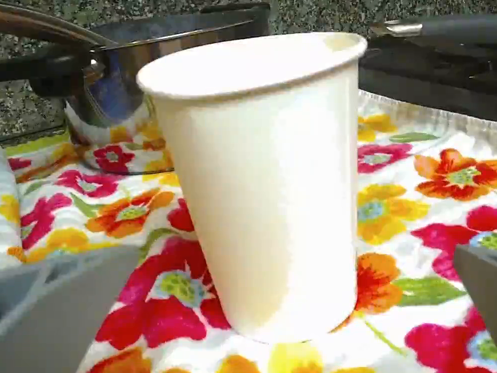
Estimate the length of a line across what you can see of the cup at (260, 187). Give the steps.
True size ≈ 12.5 cm
Opposite edges: (249, 39), (273, 342)
Apparent size = √((273 - 249)² + (342 - 39)²) = 304 px
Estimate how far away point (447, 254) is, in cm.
22.5
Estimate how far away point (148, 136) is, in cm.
37.0
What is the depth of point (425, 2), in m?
0.800
